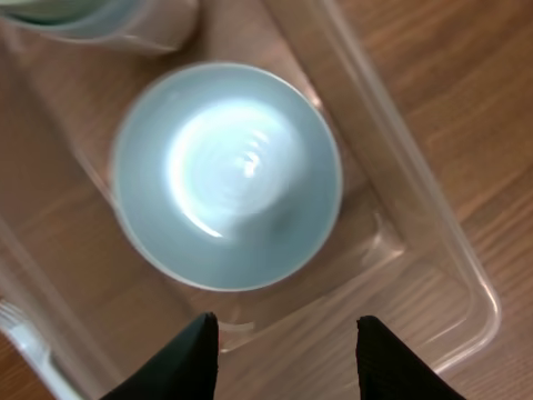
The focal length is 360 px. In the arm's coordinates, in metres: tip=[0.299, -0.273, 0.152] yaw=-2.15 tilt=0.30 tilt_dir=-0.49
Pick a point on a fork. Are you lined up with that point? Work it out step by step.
Fork: pixel (3, 315)
Going straight down, the gripper lands at: (293, 226)
Gap right in the picture ≈ -0.219 m
Gap up in the picture ≈ -0.081 m
Picture right, in the arm's axes = (cos(yaw), sin(yaw)) = (cos(-2.15), sin(-2.15)) = (-0.547, -0.837)
Picture up, in the arm's axes = (-sin(yaw), cos(yaw)) = (0.837, -0.547)
Move = gap right · picture right + gap up · picture up = -0.219 · (-0.547, -0.837) + (-0.081) · (0.837, -0.547) = (0.052, 0.228) m
New position = tip + move = (0.299, -0.273) + (0.052, 0.228) = (0.351, -0.045) m
Length of the move = √(0.052² + 0.228²) = 0.234 m
Lined up (within 0.02 m)? 0.234 ≥ 0.02, so no
